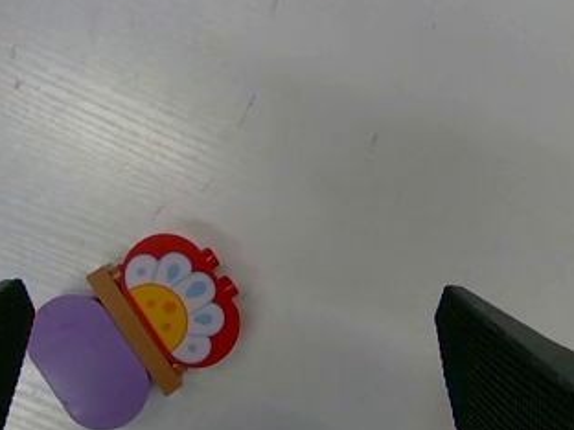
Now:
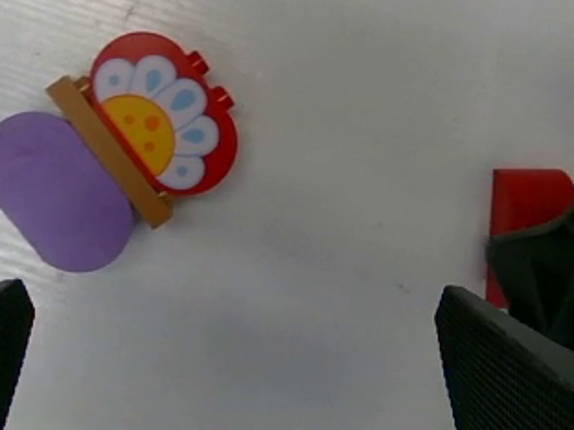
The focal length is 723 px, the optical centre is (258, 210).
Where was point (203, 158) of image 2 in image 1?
[210, 338]
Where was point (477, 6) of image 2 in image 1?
[448, 212]
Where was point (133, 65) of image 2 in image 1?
[157, 260]
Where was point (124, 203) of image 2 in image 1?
[142, 372]
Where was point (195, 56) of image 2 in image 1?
[208, 252]
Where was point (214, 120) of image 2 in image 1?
[221, 306]
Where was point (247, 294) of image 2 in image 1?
out of view
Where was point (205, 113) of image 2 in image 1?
[213, 300]
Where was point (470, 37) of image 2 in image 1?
[442, 238]
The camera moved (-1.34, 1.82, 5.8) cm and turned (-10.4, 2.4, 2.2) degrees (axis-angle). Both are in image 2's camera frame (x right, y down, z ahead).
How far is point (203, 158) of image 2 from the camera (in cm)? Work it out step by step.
In image 1: (210, 338)
Lens distortion: small
Corrected for the turn = (210, 338) rotated by (10.4, -2.4, -2.2) degrees = (183, 208)
Disparity in y = 208 - 158 = 50 px
Pixels from centre = 208 - 210 = -2 px
Depth = (focal length * move down - pixels from centre * move ahead) / disparity = (723 * 1.82 - (-2) * 5.8) / 50 = (1315.86 - (-11.6)) / 50 = 1327.46 / 50 = 26.5 cm
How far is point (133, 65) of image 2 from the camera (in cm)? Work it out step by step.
In image 1: (157, 260)
Lens distortion: small
Corrected for the turn = (157, 260) rotated by (10.4, -2.4, -2.2) degrees = (125, 133)
Disparity in y = 133 - 65 = 68 px
Pixels from centre = 133 - 210 = -77 px
Depth = (focal length * move down - pixels from centre * move ahead) / disparity = (723 * 1.82 - (-77) * 5.8) / 68 = (1315.86 - (-446.6)) / 68 = 1762.46 / 68 = 25.9 cm
